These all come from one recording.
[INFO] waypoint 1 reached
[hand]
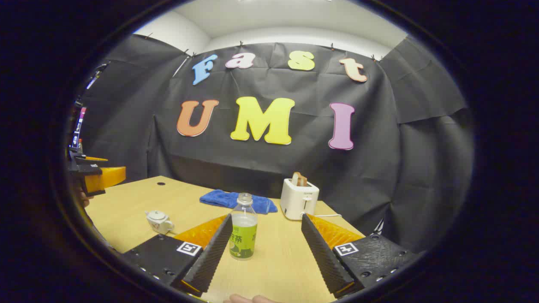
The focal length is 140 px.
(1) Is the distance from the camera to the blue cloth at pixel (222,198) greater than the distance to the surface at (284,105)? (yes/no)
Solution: No
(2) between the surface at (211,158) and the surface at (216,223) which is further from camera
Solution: surface at (211,158)
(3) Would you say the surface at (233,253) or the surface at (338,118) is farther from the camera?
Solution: surface at (338,118)
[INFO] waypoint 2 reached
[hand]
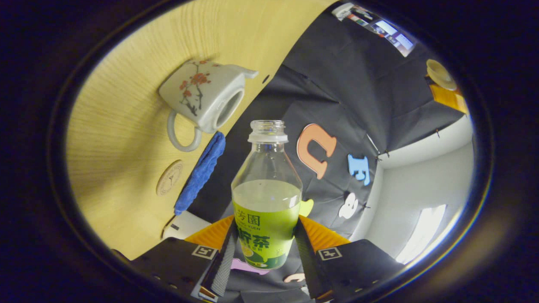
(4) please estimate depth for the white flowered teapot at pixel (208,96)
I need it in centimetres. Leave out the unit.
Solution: 8.5
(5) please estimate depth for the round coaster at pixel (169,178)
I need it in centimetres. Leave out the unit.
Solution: 23.9
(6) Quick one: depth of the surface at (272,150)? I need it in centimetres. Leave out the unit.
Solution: 10.8
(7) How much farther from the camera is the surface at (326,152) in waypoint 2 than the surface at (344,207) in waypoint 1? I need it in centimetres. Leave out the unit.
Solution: 22.3
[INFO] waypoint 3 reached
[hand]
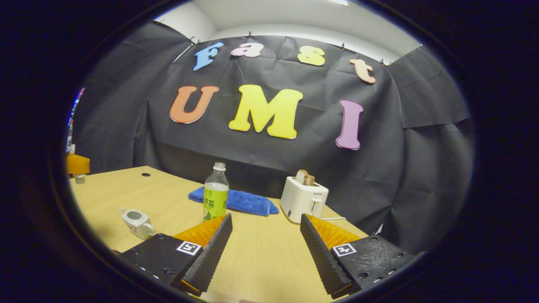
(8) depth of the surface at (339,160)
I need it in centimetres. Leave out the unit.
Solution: 64.5
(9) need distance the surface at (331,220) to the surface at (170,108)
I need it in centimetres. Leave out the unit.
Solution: 123.2
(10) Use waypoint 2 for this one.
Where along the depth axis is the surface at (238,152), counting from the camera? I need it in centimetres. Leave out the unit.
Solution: 66.5
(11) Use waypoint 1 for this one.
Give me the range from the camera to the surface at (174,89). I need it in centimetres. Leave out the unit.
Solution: 92.9
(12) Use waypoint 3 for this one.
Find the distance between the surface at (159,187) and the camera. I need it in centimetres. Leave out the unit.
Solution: 45.9
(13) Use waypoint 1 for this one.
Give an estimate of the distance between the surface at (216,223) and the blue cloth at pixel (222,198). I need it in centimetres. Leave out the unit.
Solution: 54.5
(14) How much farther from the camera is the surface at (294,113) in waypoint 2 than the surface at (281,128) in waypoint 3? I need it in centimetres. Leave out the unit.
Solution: 12.7
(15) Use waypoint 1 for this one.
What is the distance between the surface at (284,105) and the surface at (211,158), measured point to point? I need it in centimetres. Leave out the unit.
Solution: 59.2
